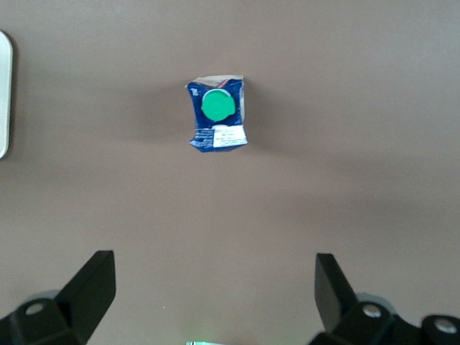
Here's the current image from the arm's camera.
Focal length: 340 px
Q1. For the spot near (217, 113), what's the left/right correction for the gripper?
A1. 12 millimetres left

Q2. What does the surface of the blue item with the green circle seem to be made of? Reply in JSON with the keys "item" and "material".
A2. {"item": "blue and white package", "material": "thin, shiny packaging, probably plastic or foil"}

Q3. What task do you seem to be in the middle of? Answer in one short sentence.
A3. I seem to be approaching a small blue and white package on a plain surface, perhaps to pick it up.

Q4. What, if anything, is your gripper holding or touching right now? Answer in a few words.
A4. Nothing; the jaws are open and empty.

